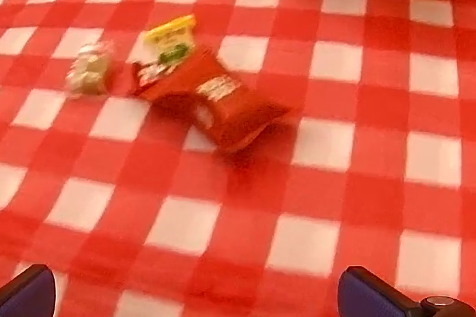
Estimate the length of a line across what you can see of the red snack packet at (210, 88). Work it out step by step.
True size ≈ 3.1 cm
Edges: (190, 120), (224, 67)
Size in pixels = √((224 − 190)² + (120 − 67)²) = 63 px
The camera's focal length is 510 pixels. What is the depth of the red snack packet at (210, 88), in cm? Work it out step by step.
Depth = focal length × true size / size in pixels = 510 × 3.1 / 63 = 25.1 cm
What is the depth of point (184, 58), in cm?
27.3
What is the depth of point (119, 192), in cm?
24.8
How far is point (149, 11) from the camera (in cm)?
32.8
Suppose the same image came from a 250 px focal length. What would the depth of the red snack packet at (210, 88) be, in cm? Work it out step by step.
Depth = focal length × true size / size in pixels = 250 × 3.1 / 63 = 12.3 cm
